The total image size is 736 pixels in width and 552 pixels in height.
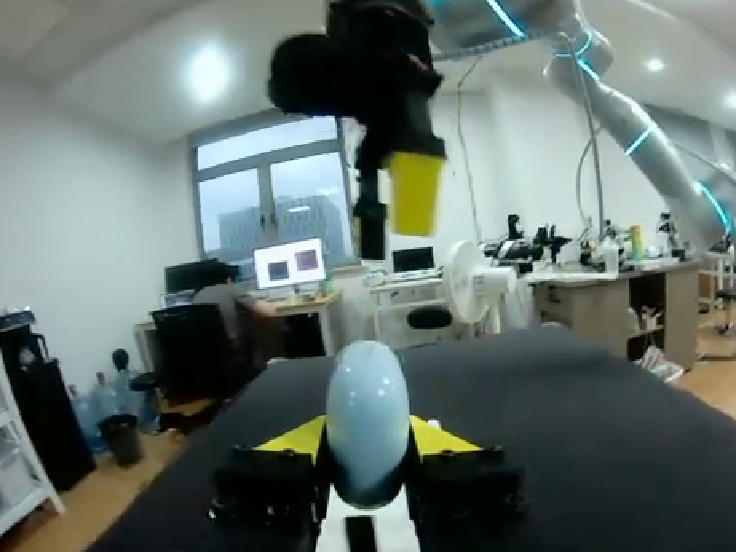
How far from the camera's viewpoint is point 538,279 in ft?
5.166

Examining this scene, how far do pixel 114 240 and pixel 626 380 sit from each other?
9.597 feet

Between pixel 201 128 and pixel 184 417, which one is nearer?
pixel 184 417

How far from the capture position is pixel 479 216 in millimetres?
2778

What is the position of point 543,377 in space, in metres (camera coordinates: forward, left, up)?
(0.440, -0.265, -0.149)

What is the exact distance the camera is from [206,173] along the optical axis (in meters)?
3.080

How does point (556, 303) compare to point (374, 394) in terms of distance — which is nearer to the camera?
point (374, 394)

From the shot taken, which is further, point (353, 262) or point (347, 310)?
point (353, 262)

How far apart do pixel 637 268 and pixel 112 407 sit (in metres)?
3.199

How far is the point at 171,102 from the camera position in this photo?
85.39 inches

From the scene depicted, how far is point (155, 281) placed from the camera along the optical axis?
99.29 inches

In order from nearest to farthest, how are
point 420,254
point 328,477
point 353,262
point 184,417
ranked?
point 328,477, point 184,417, point 420,254, point 353,262

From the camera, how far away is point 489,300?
1.236 metres

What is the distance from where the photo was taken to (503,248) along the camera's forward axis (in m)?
1.728

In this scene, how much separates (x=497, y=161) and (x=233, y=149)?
2.529 m

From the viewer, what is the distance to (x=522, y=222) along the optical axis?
2594 mm

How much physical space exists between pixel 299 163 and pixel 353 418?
318.7 centimetres

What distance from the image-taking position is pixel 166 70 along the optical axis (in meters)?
1.753

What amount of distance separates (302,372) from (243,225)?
2.735m

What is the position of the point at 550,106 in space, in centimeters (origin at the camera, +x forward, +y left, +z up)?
(249.5, -167.6, 159.7)

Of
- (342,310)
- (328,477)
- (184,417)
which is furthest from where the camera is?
(342,310)

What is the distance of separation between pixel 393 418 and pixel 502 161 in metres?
3.101

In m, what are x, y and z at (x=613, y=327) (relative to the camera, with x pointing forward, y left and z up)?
(1.343, -1.234, -0.243)
